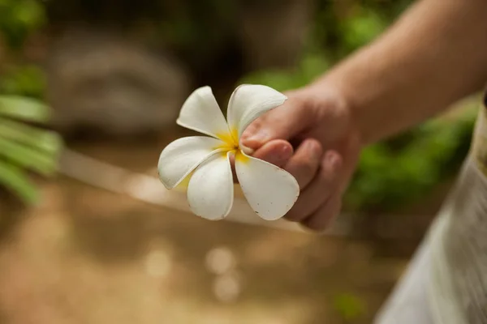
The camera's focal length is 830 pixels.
Prompt: Estimate how far from the lens pixel (483, 264) is.
A. 30 inches
B. 21 inches
Response: B.

Prompt: Please report the distance between the lens and the white petal at (185, 157).
A. 7 inches
B. 4 inches
C. 18 inches
D. 11 inches
Response: C.

Prompt: The plumeria flower at (219, 152) and pixel (476, 268): which of them is farther from the lens?
A. pixel (476, 268)
B. the plumeria flower at (219, 152)
Response: A.

Prompt: camera to pixel (431, 26) distance pls
A. 14 inches
B. 23 inches
Response: B.

Prompt: How far does pixel (227, 182) lie from the point of view of this shot?
A. 17 inches
B. 6 inches
C. 10 inches
Response: A.

Prompt: If you stretched a string from the plumeria flower at (219, 152) straight to pixel (476, 268), how long would it be?
A. 35 inches
B. 8 inches
C. 4 inches
D. 16 inches
Response: B.

